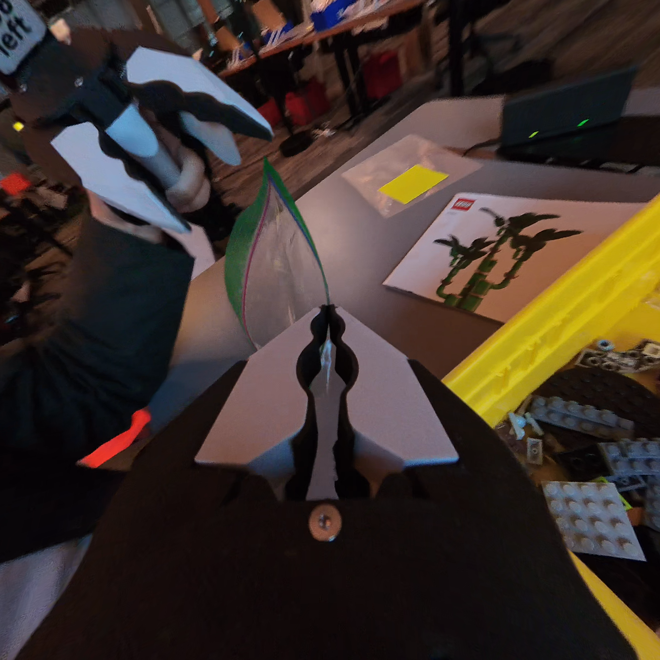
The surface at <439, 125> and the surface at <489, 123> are 9.5 centimetres apart.
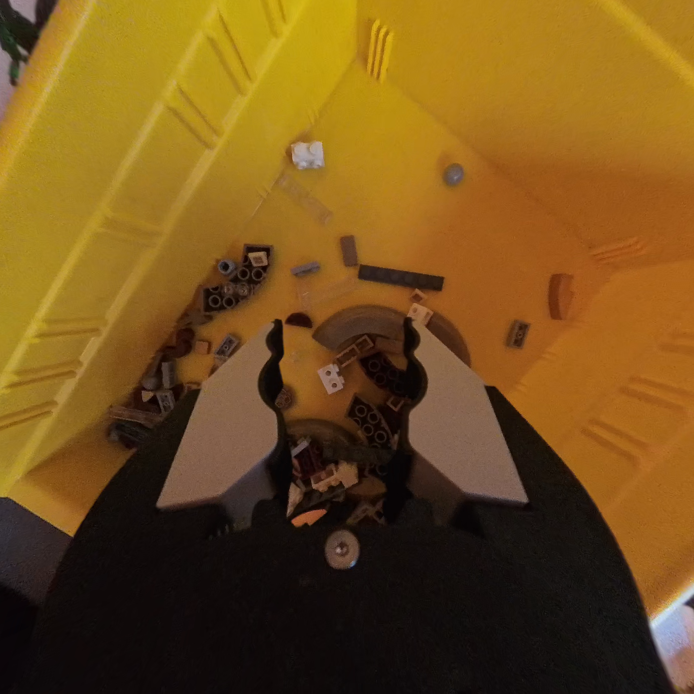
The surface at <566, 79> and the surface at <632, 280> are 10.4 centimetres apart.
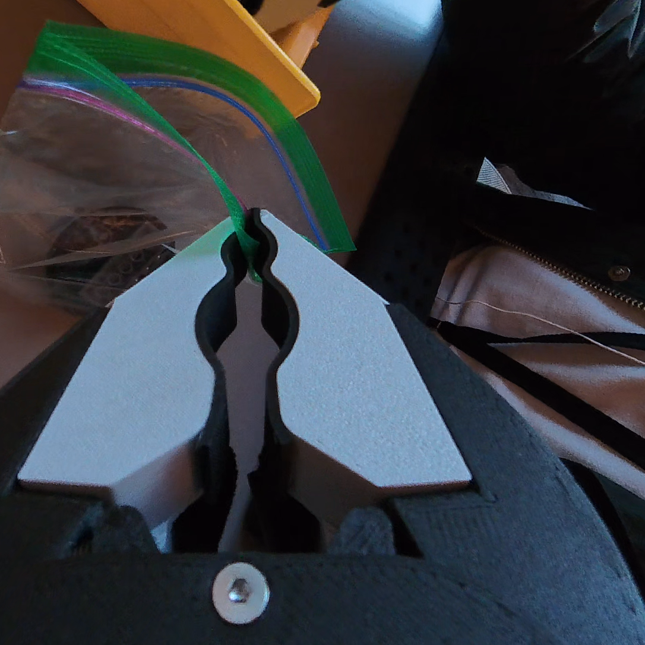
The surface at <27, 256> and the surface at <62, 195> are 5.7 centimetres apart.
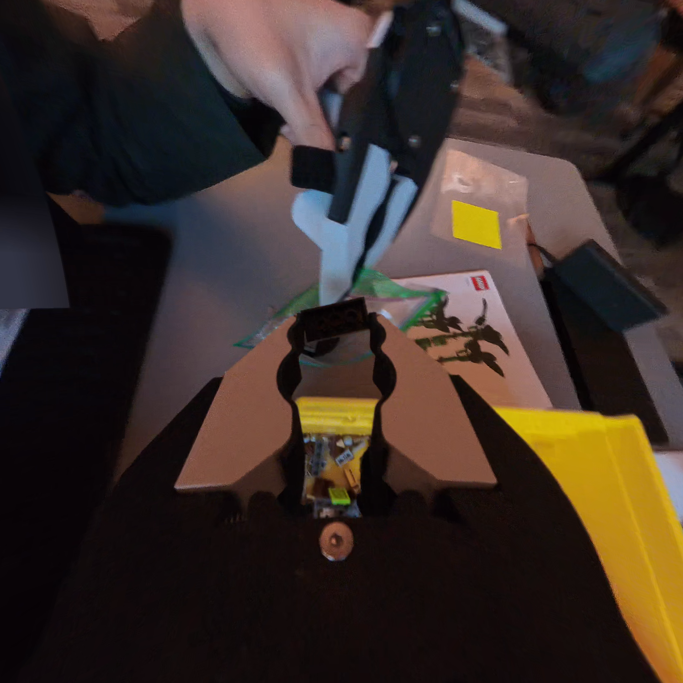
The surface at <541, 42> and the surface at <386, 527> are 17.0 centimetres apart.
